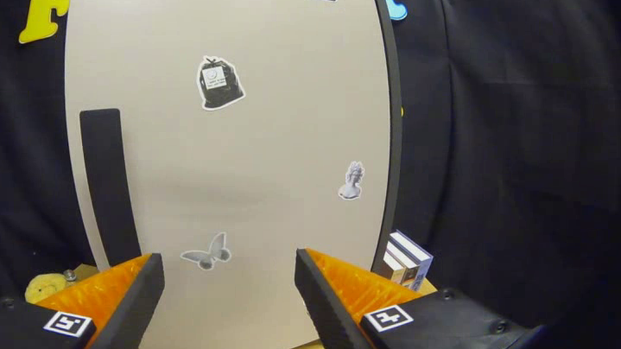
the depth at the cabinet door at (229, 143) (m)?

0.273

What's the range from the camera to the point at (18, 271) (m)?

0.590

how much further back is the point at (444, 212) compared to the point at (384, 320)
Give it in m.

1.041

